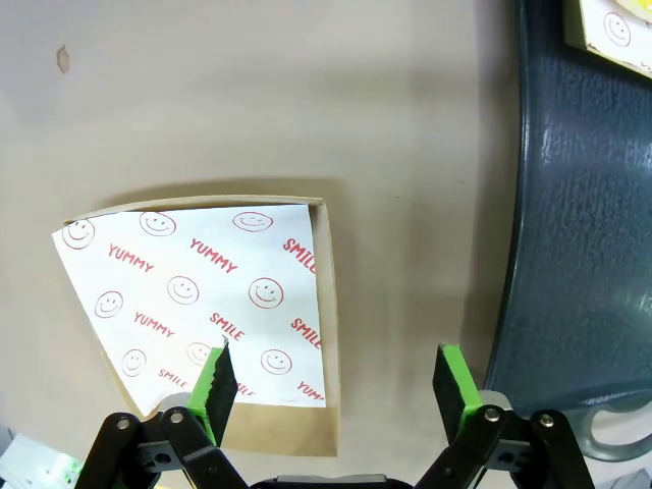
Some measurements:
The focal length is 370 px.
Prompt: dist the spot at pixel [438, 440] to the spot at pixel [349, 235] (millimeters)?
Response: Estimated: 149 millimeters.

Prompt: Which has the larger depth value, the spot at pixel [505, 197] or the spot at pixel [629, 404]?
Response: That's the spot at pixel [629, 404].

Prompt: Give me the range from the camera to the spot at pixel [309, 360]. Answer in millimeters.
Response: Somewhere near 190 millimeters.

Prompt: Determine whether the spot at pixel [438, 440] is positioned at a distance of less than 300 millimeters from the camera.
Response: Yes

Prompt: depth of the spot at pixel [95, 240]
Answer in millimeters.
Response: It's roughly 151 millimeters from the lens.

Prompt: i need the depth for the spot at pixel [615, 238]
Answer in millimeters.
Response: Looks like 151 millimeters.

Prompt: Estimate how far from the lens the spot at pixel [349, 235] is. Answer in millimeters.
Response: I'd say 167 millimeters.

